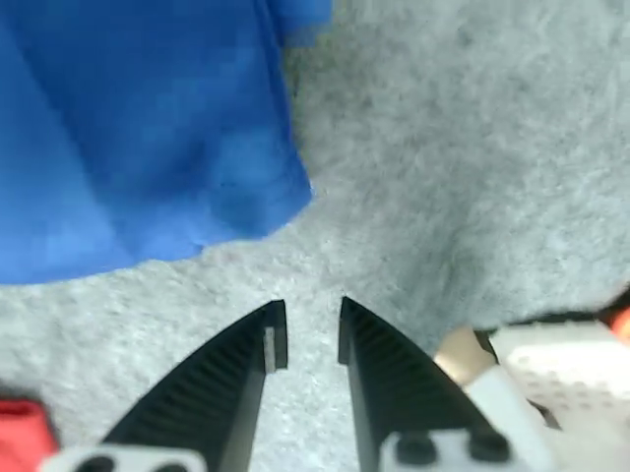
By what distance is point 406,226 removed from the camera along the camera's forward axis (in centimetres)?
17.6

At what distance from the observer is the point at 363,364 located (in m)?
0.103

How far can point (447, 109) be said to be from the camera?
156mm

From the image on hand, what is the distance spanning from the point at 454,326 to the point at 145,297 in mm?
133

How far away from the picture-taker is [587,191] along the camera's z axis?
176 mm

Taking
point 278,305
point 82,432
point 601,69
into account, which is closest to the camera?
point 278,305

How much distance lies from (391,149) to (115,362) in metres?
0.145

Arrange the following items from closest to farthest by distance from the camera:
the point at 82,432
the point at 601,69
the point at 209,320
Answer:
the point at 601,69, the point at 209,320, the point at 82,432

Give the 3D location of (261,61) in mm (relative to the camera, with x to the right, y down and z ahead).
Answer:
(-15, -52, 131)

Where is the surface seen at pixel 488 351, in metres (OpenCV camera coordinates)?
(0.080, 0.052, 0.202)

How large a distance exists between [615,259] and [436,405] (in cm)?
15.0

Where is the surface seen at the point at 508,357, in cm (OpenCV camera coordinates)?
(8.5, 5.3, 19.5)

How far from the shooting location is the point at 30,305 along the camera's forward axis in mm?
175

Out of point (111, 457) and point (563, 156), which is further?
point (563, 156)

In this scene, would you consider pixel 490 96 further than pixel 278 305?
Yes

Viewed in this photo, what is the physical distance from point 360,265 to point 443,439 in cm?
10.8

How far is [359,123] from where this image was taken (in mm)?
155

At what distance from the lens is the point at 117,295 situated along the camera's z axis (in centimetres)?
17.7

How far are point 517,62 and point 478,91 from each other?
0.015 meters

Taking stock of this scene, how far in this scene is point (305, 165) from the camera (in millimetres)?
161

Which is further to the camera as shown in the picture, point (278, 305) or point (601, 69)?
point (601, 69)

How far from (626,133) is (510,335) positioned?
9.4cm

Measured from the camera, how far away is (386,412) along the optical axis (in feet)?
0.283
